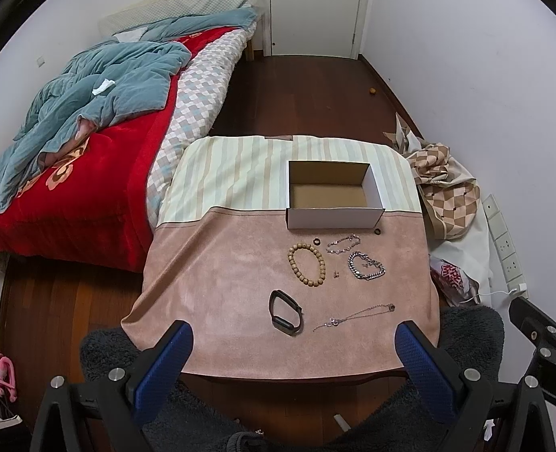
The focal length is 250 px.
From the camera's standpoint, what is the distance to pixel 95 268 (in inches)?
36.13

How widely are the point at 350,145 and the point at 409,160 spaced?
423 mm

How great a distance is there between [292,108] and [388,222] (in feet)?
4.060

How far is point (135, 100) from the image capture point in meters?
0.630

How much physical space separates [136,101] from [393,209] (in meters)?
0.816

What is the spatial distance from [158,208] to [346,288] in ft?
1.457

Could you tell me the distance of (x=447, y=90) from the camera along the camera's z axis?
34.84 inches

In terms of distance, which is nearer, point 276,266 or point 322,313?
point 322,313

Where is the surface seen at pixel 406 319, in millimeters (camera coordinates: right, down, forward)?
(231, 164, 375)

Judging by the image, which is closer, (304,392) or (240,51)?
(304,392)

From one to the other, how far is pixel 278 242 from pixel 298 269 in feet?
0.217

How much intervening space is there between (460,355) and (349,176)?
417 mm

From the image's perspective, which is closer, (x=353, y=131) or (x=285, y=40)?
(x=353, y=131)

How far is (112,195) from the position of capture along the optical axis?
1.625 feet

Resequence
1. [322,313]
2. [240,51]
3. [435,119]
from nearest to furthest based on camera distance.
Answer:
[322,313] → [435,119] → [240,51]

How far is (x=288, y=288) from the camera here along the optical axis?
1.366 ft

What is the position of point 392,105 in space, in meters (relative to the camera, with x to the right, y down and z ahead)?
(0.821, -0.914, 1.517)

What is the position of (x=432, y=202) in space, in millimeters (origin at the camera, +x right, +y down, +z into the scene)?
(596, -106, 817)

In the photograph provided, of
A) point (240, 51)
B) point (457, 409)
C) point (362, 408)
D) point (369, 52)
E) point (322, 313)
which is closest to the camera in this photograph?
point (457, 409)

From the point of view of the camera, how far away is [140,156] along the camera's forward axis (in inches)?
20.94

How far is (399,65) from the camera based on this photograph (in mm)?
1298

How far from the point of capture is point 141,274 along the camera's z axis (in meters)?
0.903

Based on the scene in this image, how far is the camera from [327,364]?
1.133 ft
